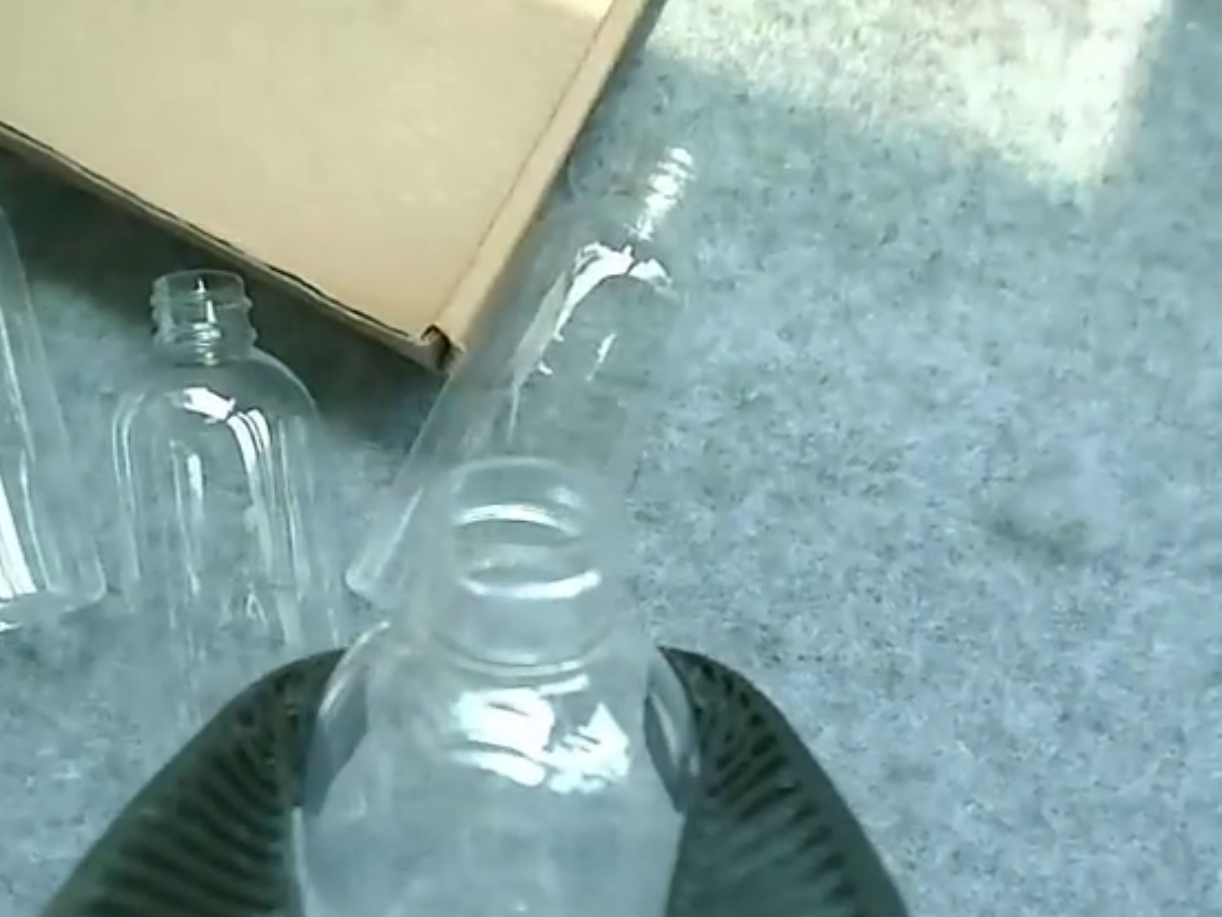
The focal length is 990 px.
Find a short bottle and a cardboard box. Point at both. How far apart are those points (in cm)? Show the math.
Short bottle: pixel (231, 565), depth ≈ 22.0 cm
Cardboard box: pixel (353, 122), depth ≈ 22.6 cm
Difference in the image plane ≈ 10.3 cm
Depth difference = 22.6 - 22.0 = 0.6 cm
Total distance = √(difference in the image plane² + depth difference²) = √(10.3² + 0.6²) = 10.3 cm
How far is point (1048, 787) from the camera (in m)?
0.232
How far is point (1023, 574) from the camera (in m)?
0.234
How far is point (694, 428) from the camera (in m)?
0.230
